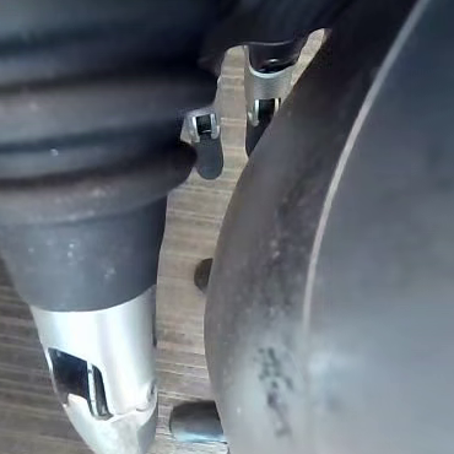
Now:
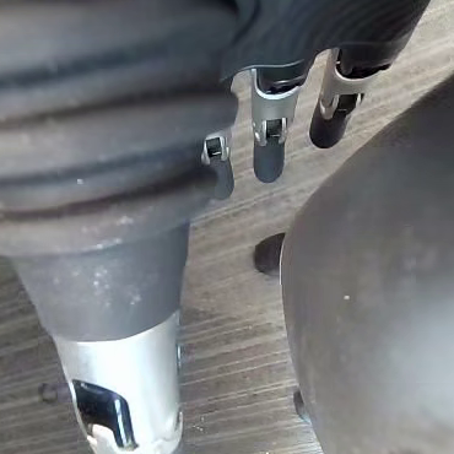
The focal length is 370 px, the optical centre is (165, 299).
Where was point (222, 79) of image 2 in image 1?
on the gripper
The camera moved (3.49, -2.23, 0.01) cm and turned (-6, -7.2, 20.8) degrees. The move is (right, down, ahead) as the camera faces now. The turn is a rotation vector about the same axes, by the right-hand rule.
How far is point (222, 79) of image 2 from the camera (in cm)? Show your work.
Same point in image 1: it moves with the camera, so can't triangulate
Estimated depth ≈ 4.4 cm
